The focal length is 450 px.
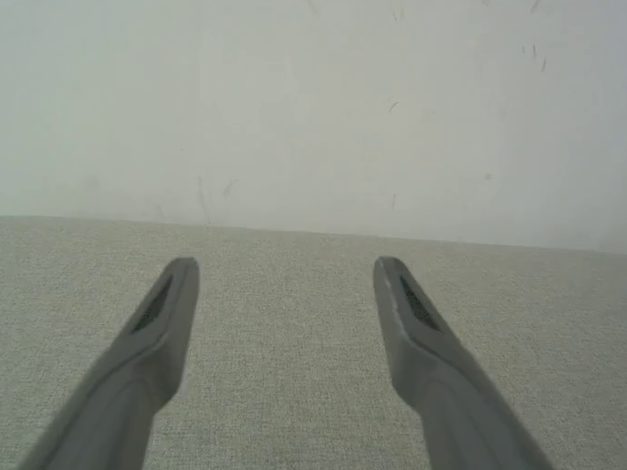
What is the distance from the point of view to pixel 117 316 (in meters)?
0.317

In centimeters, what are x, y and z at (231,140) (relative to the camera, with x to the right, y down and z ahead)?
(-10.5, -12.1, 56.7)

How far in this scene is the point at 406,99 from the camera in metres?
0.554

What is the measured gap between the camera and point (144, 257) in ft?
1.312

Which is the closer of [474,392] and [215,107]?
[474,392]

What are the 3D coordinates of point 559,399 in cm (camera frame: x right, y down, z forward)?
(15.1, 10.1, 28.5)

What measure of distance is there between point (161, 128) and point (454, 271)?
385 mm

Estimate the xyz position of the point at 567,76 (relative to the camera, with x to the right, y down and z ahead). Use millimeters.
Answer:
(317, -199, 554)

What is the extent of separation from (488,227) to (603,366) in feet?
1.227

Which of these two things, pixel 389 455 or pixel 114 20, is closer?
pixel 389 455

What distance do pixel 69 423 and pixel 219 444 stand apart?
0.620 feet

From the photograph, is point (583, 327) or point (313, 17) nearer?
point (583, 327)

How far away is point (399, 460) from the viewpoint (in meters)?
0.239

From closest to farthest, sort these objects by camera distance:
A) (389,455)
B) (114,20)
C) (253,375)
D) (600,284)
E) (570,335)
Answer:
(389,455) < (253,375) < (570,335) < (600,284) < (114,20)

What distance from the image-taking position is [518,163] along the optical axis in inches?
24.24

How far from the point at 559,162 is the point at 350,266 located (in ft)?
1.294

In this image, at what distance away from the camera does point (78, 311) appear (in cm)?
31.8

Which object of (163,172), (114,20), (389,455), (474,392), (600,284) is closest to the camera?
(474,392)

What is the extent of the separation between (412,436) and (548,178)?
0.507m

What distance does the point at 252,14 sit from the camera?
1.597 feet

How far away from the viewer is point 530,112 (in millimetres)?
576

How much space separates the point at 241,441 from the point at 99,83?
45.4 centimetres

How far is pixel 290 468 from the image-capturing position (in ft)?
0.748
